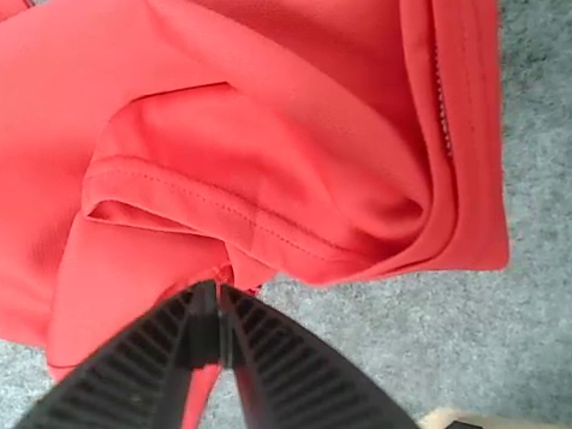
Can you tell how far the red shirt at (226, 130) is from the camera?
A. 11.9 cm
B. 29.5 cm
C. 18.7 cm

C

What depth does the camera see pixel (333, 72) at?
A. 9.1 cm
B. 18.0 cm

B

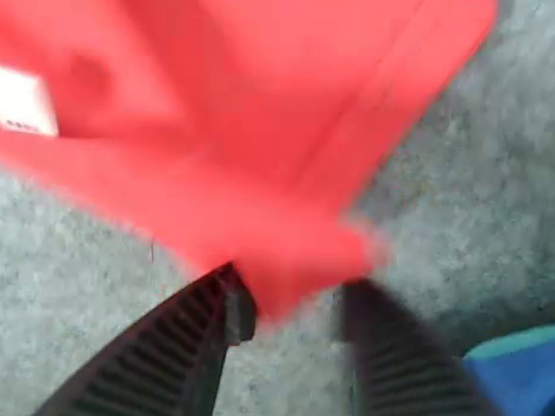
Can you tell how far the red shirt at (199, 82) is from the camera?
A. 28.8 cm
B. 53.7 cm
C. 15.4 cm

C

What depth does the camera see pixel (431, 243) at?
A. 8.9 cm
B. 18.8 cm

B

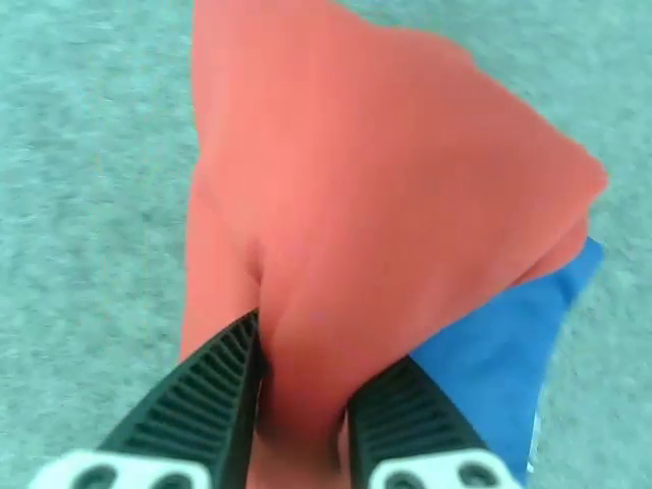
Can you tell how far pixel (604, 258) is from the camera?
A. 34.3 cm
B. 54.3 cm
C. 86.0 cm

A

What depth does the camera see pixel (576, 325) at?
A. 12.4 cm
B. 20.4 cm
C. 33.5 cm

C

